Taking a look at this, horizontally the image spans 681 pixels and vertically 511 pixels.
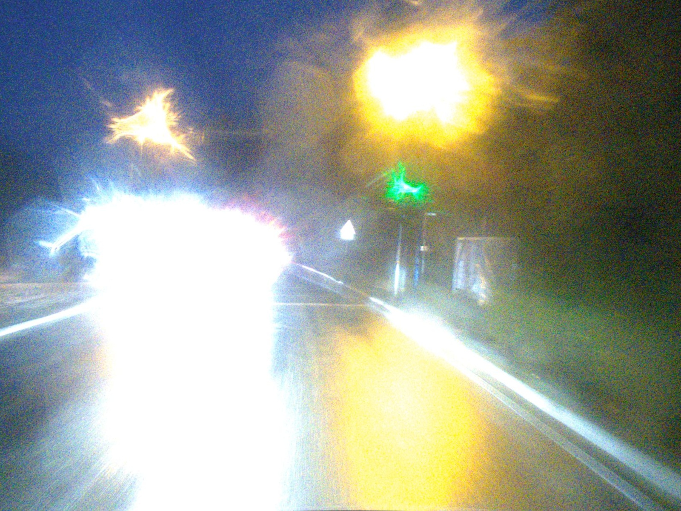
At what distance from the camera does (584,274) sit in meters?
9.48

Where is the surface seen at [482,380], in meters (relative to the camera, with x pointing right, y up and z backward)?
(1.67, -1.40, -8.07)

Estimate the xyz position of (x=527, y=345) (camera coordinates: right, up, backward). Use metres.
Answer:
(2.78, -1.26, -10.16)

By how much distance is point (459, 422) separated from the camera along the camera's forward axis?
6223mm

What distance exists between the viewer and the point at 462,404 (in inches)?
273

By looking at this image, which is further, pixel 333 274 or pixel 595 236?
pixel 333 274

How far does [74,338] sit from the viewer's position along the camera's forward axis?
1139 cm

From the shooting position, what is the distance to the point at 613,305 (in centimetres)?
815

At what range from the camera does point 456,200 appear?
1241 inches

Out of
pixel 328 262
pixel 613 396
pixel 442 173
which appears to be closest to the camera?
pixel 613 396

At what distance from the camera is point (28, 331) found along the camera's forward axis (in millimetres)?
12878

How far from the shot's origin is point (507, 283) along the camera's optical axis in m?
12.2

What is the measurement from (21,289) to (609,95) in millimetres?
17833

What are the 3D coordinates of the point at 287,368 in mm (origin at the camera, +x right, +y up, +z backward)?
(-698, -1396, -8973)

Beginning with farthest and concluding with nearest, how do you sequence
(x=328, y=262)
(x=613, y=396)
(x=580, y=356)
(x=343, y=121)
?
1. (x=343, y=121)
2. (x=328, y=262)
3. (x=580, y=356)
4. (x=613, y=396)

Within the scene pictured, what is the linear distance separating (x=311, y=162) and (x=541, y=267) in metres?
31.0

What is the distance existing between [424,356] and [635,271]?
3.36 m

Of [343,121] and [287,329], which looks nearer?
[287,329]

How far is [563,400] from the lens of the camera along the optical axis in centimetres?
669

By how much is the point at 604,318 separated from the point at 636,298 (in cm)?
114

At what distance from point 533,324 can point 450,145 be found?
83.8 ft

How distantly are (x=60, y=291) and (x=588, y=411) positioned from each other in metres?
17.8

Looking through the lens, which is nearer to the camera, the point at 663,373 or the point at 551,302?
the point at 663,373
